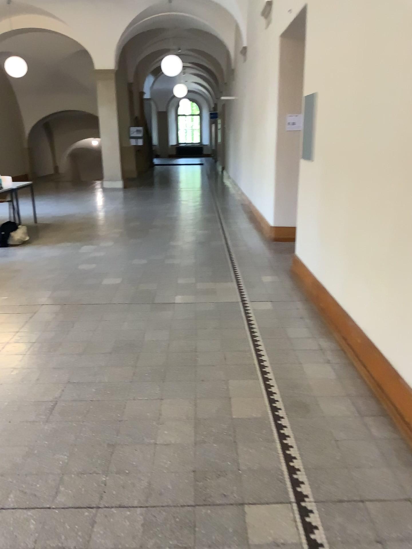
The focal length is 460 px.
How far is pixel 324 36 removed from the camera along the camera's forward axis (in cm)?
387

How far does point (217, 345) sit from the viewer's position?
11.0 feet

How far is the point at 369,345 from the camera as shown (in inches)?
111

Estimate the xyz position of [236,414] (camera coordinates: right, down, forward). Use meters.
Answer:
(0.17, 0.80, 2.52)

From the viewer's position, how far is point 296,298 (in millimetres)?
4316

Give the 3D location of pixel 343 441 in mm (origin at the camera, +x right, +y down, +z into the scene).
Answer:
(688, 862, 2275)

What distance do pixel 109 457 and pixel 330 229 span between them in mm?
2356

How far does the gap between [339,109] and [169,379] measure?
2259mm

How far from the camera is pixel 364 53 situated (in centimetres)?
282

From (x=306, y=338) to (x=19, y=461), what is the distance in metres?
2.13

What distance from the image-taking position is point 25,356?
10.5 ft

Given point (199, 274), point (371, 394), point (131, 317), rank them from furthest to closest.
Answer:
point (199, 274)
point (131, 317)
point (371, 394)

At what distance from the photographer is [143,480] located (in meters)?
2.04

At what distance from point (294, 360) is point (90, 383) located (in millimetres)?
1350

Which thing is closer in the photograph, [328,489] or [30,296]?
[328,489]

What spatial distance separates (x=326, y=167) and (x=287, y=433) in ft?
7.35

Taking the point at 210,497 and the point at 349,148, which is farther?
the point at 349,148

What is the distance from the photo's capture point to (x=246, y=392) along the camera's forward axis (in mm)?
2727

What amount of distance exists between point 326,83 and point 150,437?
3.00 m

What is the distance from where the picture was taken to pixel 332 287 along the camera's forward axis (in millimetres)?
3600

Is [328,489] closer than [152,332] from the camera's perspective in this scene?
Yes

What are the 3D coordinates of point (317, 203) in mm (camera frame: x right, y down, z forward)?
(984, -566, 4000)

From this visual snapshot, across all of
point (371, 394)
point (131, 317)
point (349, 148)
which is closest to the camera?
point (371, 394)
